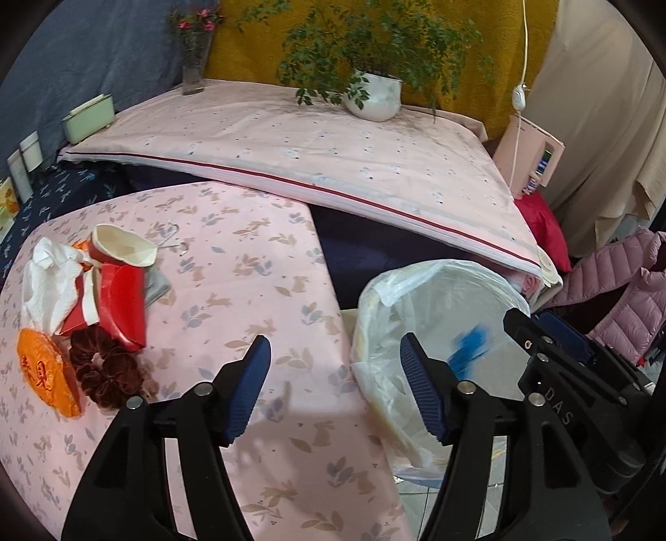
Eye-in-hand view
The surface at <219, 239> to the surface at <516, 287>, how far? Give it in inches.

19.0 inches

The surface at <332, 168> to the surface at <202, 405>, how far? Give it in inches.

15.0 inches

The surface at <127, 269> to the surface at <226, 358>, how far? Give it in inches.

5.7 inches

